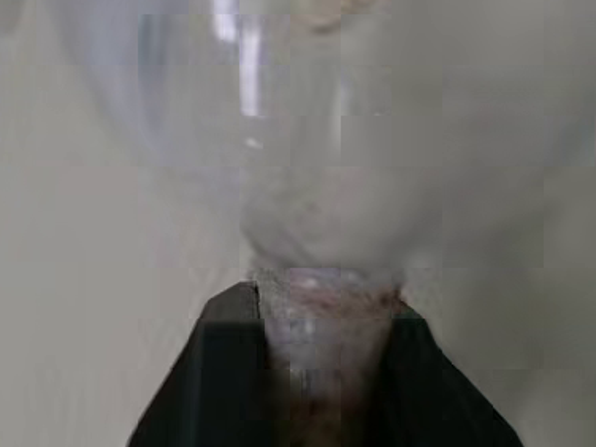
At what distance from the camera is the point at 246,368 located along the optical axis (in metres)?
0.065

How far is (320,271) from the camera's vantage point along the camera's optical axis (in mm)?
65

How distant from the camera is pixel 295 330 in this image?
0.067m

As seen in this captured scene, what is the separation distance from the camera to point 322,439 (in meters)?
0.069

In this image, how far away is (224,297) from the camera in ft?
0.267

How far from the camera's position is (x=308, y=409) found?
0.069 m

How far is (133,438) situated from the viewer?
0.067 m

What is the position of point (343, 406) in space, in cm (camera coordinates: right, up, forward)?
(0.5, -2.1, 7.0)

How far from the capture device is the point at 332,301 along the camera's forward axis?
0.065 meters

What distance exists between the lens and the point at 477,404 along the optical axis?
6.7 centimetres
